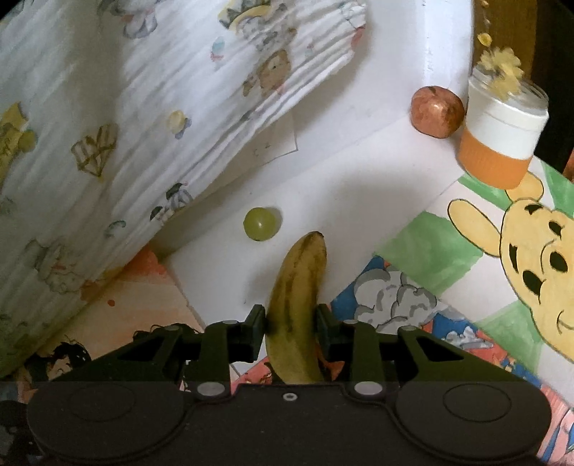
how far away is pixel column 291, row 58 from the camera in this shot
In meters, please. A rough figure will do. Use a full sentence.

Measured from the camera, pixel column 291, row 58 is 0.15 m away.

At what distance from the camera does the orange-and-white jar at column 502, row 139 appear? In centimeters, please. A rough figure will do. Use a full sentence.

The orange-and-white jar at column 502, row 139 sits 16 cm from the camera.

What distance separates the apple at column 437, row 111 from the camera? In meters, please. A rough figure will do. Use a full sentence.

The z-distance from the camera to the apple at column 437, row 111 is 0.23 m.

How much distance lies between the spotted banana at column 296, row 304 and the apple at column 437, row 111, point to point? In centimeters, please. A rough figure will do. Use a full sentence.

The distance from the spotted banana at column 296, row 304 to the apple at column 437, row 111 is 25 cm.

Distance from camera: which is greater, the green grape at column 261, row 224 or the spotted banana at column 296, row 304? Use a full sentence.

Of the two, the green grape at column 261, row 224 and the spotted banana at column 296, row 304, the farther is the green grape.

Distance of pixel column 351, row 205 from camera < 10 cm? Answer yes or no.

No

